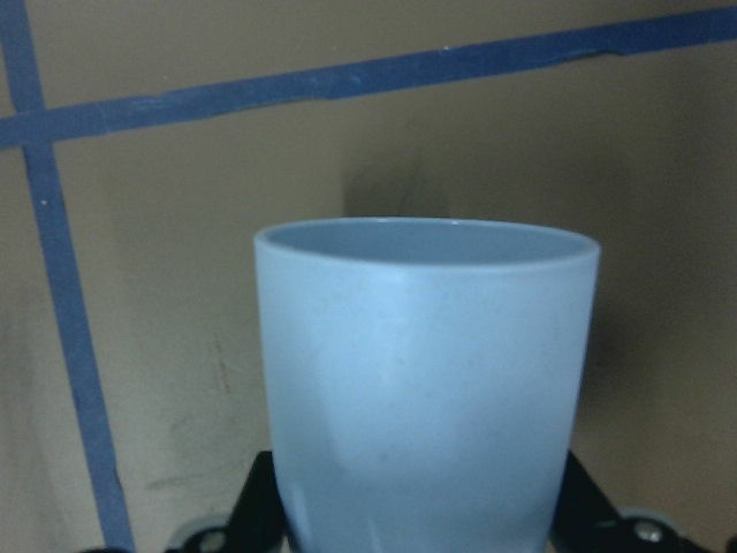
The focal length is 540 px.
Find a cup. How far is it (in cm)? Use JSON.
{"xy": [423, 340], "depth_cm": 10.2}
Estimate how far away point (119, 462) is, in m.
0.178
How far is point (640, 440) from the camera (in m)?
0.177
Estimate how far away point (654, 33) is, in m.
0.161
